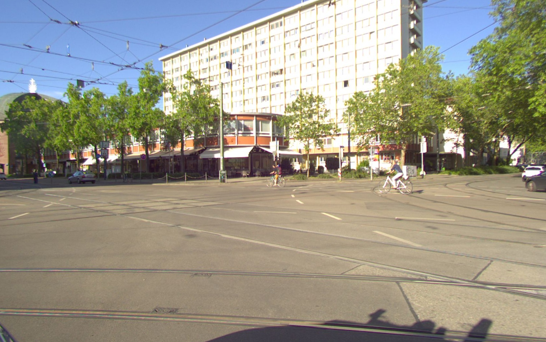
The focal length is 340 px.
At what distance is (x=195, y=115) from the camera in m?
39.5

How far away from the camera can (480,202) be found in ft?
35.4

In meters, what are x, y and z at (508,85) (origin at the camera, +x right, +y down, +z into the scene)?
(20.46, -7.26, 29.69)

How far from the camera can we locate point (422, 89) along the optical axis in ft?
146

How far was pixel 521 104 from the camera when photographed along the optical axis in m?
38.0

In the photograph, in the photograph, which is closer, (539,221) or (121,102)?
(539,221)

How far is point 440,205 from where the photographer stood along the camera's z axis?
971cm

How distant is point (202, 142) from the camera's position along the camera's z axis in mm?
44527

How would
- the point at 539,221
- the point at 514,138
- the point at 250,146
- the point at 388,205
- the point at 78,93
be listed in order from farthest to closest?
the point at 514,138, the point at 78,93, the point at 250,146, the point at 388,205, the point at 539,221

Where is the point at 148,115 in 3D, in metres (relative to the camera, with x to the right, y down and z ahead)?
(-16.72, -7.33, 44.85)

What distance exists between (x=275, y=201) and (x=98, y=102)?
47195 millimetres

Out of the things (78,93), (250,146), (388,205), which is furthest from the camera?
(78,93)

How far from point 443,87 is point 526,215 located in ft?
133

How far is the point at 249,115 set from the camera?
4237 cm

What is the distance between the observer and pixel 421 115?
50500mm

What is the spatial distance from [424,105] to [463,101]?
6202 mm

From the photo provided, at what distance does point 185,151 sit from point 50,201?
35.0m

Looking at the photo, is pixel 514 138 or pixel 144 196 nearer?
pixel 144 196

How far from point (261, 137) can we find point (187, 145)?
1047 cm

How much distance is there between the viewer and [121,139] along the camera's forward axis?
51.3 meters

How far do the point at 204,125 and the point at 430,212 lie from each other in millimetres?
38426

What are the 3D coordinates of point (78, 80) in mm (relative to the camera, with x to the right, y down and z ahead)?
(-37531, -16942, 63871)

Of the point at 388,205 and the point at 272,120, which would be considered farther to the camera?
the point at 272,120
